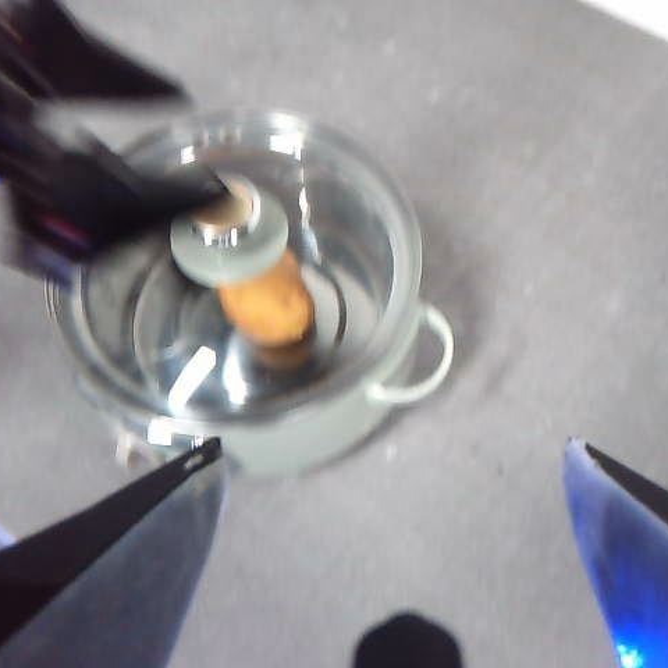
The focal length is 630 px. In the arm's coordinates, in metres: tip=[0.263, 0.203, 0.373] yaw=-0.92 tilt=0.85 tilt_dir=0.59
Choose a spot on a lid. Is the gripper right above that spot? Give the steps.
Lid: at (153, 340)
Going straight down, the gripper lands at: (360, 599)
Gap right in the picture ≈ -0.168 m
Gap up in the picture ≈ 0.181 m
Picture right, in the arm's axes = (cos(yaw), sin(yaw)) = (cos(-0.92), sin(-0.92)) = (0.606, -0.796)
Picture up, in the arm's axes = (-sin(yaw), cos(yaw)) = (0.796, 0.606)
Move = gap right × picture right + gap up × picture up = -0.168 × (0.606, -0.796) + 0.181 × (0.796, 0.606) = (0.042, 0.243) m
Goal = tip + move = (0.263, 0.203) + (0.042, 0.243) = (0.305, 0.446) m
Length of the move = √(0.042² + 0.243²) = 0.247 m
Lined up (within 0.02 m)? 0.247 ≥ 0.02, so no
